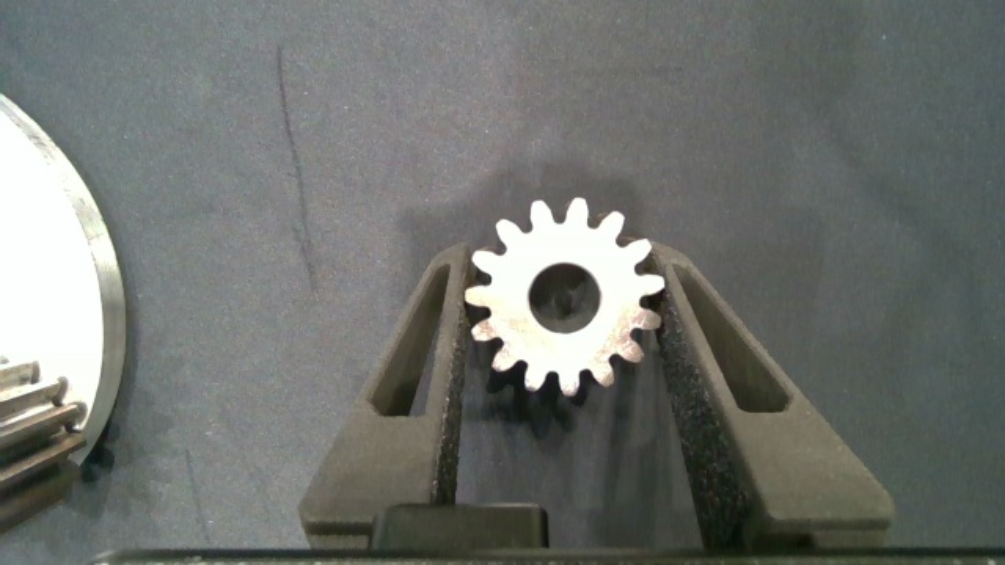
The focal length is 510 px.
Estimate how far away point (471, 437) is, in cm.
13.5
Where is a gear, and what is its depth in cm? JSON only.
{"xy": [570, 256], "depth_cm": 10.7}
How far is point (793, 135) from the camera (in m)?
0.124
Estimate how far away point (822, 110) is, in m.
0.123
